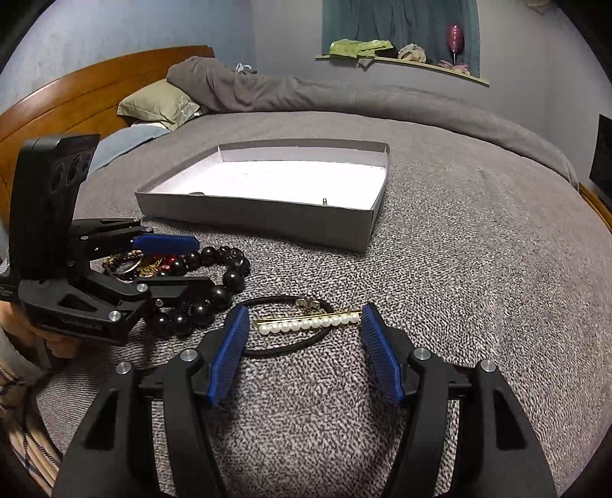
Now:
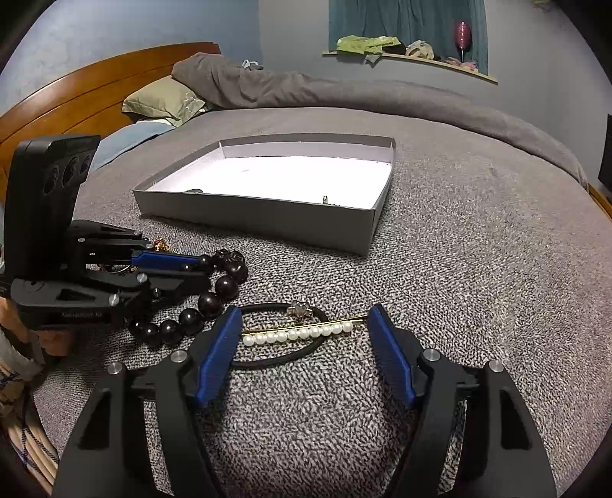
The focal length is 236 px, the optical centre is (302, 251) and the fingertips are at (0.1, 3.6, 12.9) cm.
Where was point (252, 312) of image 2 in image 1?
[263, 303]
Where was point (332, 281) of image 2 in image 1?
[334, 276]
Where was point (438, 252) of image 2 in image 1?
[431, 250]
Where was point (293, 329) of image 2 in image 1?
[305, 319]
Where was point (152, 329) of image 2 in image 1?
[163, 318]
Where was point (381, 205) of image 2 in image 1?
[377, 206]
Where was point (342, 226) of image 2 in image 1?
[342, 226]
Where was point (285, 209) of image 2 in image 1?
[287, 210]
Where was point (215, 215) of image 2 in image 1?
[218, 216]
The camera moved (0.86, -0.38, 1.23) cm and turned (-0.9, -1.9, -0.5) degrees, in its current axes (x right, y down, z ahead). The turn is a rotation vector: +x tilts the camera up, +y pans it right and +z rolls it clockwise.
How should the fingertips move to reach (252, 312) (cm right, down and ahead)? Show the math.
In image 1: (263, 303)
Lens distortion: small
Corrected for the turn = (263, 303) rotated by (0.9, 1.9, 0.5) degrees = (271, 299)
Parallax in x = 271 - 252 = 19 px
Pixels from centre = 271 - 302 = -31 px
Depth = (focal length * move right - pixels from centre * move ahead) / parallax = (236 * 0.86 - (-31) * 1.23) / 19 = (202.96 - (-38.13)) / 19 = 241.09 / 19 = 12.7 cm
Right of the camera ≈ -2.8 cm
Down from the camera ≈ 3.4 cm
Offset = (right, down, depth) - fingertips = (-2.8, 3.4, 12.7) - (0.1, 3.6, 12.9) = (-2.9, -0.2, -0.2) cm
Between the fingers? maybe
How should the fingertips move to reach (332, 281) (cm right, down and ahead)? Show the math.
In image 1: (334, 276)
Lens distortion: small
Corrected for the turn = (334, 276) rotated by (0.9, 1.9, 0.5) degrees = (342, 273)
Parallax in x = 342 - 332 = 10 px
Pixels from centre = 342 - 302 = 40 px
Depth = (focal length * move right - pixels from centre * move ahead) / parallax = (236 * 0.86 - 40 * 1.23) / 10 = (202.96 - 49.2) / 10 = 153.76 / 10 = 15.4 cm
Right of the camera = (x - centre x) * depth / focal length = (332 - 302) * 15.4 / 236 = 2.0 cm
Down from the camera = (y - centre y) * depth / focal length = (281 - 251) * 15.4 / 236 = 2.0 cm
Offset = (right, down, depth) - fingertips = (2.0, 2.0, 15.4) - (0.1, 3.6, 12.9) = (1.9, -1.6, 2.5) cm
Between the fingers? no
